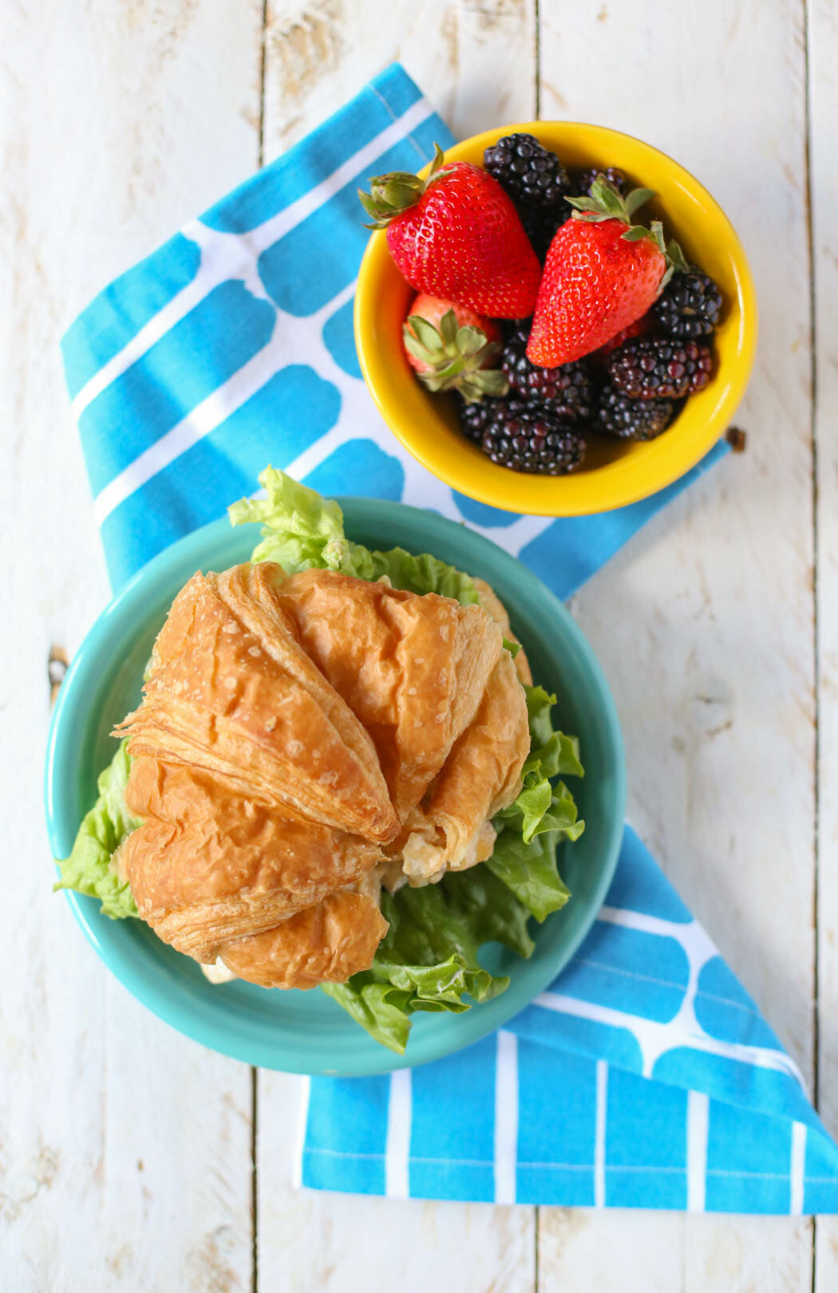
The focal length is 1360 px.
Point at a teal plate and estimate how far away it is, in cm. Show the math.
Position in the image: (316, 1014)
Endpoints: (56, 855), (618, 727)
Size in pixels = √((618 - 56)² + (855 - 727)²) = 576 px
Actual size ≈ 18.6 cm
Depth = focal length · actual size / size in pixels = 1360 · 18.6 / 576 = 43.9 cm
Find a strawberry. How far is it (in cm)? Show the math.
Position in the image: (598, 276)
Endpoints: (546, 366), (646, 189)
Size in pixels = √((646 - 546)² + (366 - 189)²) = 203 px
Actual size ≈ 6.0 cm
Depth = focal length · actual size / size in pixels = 1360 · 6.0 / 203 = 40.2 cm
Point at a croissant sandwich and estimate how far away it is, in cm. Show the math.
Position in the image: (337, 774)
Endpoints: (262, 476), (402, 1046)
Size in pixels = √((402 - 262)² + (1046 - 476)²) = 587 px
Actual size ≈ 16.4 cm
Depth = focal length · actual size / size in pixels = 1360 · 16.4 / 587 = 38.0 cm
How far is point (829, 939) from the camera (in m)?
0.498
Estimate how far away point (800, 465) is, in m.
0.498
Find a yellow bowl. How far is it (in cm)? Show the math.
Position in the image: (602, 459)
Endpoints: (413, 451), (735, 234)
Size in pixels = √((735 - 413)² + (451 - 234)²) = 388 px
Actual size ≈ 12.3 cm
Depth = focal length · actual size / size in pixels = 1360 · 12.3 / 388 = 43.1 cm
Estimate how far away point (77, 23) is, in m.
0.500
